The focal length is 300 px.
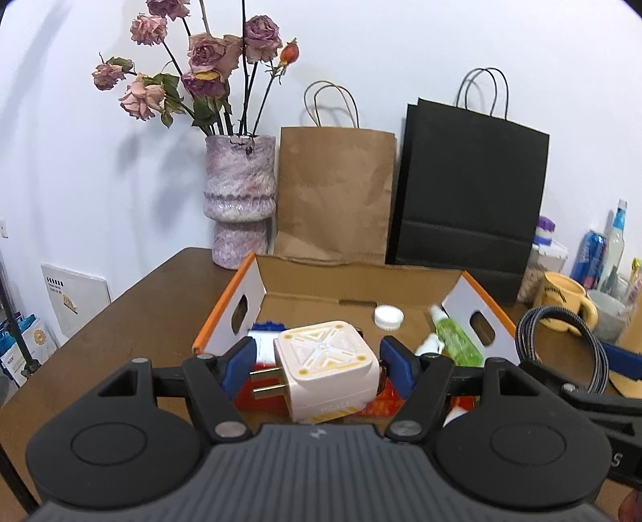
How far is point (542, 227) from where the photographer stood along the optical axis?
429 millimetres

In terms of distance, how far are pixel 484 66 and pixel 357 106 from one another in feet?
0.910

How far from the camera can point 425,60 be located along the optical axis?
436 millimetres

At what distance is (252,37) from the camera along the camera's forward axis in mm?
298

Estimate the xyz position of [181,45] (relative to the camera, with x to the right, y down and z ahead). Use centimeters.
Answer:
(-30.0, -48.5, 46.6)

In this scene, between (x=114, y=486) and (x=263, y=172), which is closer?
(x=114, y=486)

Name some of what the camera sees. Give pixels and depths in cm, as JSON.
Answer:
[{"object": "black paper bag", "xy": [467, 192], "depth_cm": 42.3}, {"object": "red cardboard box", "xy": [487, 308], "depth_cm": 33.9}, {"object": "cream cube-shaped plug charger", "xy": [327, 368], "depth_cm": 11.8}, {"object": "brown paper bag", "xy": [335, 192], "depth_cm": 49.5}]

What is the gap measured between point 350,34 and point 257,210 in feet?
1.243

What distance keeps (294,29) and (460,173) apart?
0.409 meters

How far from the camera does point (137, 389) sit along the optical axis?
0.226ft

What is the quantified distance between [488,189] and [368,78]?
291 millimetres

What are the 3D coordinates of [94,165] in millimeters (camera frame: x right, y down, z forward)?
(-600, -273, 596)

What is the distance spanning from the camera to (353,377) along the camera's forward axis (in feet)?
0.384

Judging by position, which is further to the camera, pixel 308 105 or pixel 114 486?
pixel 308 105

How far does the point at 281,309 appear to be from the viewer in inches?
16.41

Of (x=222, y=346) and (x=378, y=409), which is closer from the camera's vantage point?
(x=378, y=409)

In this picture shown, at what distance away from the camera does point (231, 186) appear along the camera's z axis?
45.1 cm

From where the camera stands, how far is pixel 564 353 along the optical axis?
33.7 centimetres
